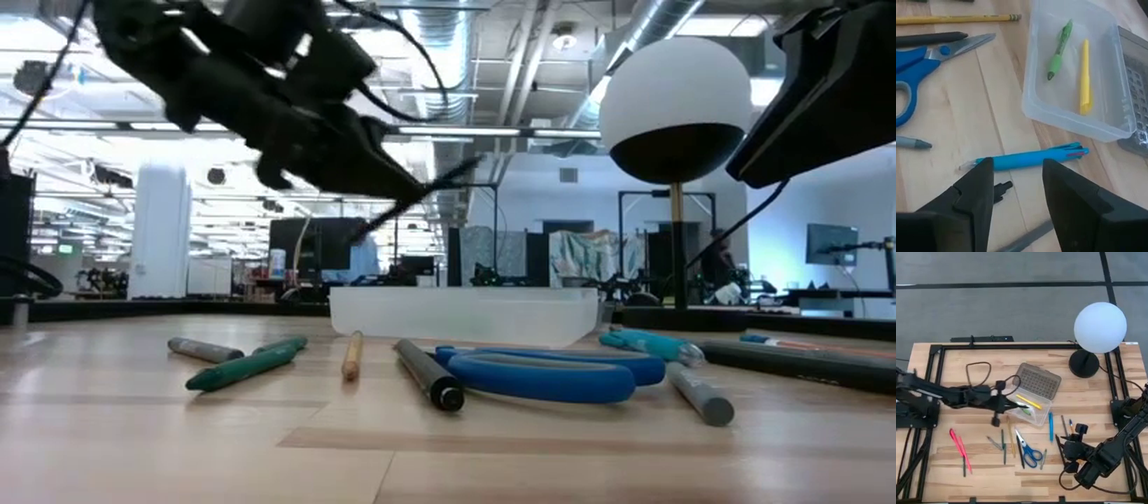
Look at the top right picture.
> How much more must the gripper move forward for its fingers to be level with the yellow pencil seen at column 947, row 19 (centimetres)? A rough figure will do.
Approximately 19 cm
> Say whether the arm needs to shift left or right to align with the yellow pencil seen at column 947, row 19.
Left
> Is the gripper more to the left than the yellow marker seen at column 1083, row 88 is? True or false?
True
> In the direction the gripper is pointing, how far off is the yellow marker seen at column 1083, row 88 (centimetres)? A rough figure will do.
Approximately 19 cm
